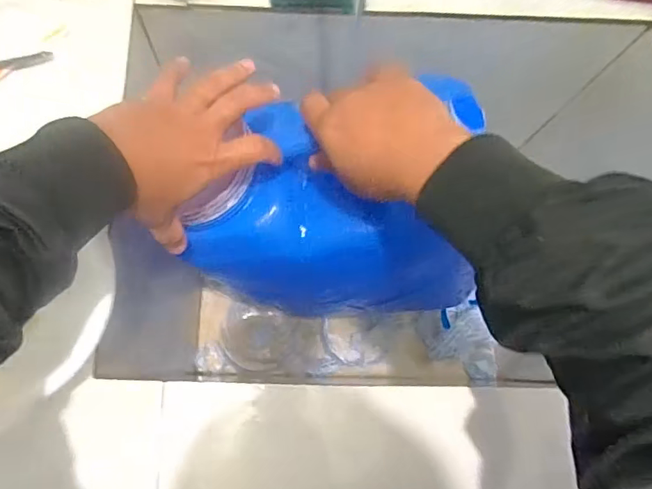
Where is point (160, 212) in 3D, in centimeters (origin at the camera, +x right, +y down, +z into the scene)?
(-12.2, -2.3, 36.0)

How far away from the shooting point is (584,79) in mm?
703

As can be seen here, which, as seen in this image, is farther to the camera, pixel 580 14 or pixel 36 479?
pixel 580 14

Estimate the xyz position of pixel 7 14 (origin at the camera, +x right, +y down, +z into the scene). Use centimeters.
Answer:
(-37.2, -26.8, 56.2)

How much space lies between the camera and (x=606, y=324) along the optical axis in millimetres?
266

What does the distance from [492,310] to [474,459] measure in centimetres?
20.7

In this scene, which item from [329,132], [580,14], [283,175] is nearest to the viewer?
[329,132]

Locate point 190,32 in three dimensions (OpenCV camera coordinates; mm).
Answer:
(-162, -249, 595)

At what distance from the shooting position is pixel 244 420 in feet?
1.49

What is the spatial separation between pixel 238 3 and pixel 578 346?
49.2 centimetres

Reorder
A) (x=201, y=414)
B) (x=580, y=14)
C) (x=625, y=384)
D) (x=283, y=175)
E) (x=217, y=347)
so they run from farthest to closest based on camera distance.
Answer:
(x=217, y=347) → (x=580, y=14) → (x=283, y=175) → (x=201, y=414) → (x=625, y=384)

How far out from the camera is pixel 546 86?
2.391ft

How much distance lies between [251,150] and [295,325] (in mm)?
514

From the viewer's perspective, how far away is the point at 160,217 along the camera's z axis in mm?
364

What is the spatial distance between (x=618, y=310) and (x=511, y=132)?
0.57 metres

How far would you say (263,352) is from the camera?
860 millimetres

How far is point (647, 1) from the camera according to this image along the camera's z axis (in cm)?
64.8

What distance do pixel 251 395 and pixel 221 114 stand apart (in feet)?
0.82

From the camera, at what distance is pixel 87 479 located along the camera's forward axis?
41.0 cm

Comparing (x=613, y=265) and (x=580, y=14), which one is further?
(x=580, y=14)

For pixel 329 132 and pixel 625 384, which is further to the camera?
pixel 329 132

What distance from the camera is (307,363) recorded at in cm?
85.9

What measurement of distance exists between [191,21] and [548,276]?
1.619ft
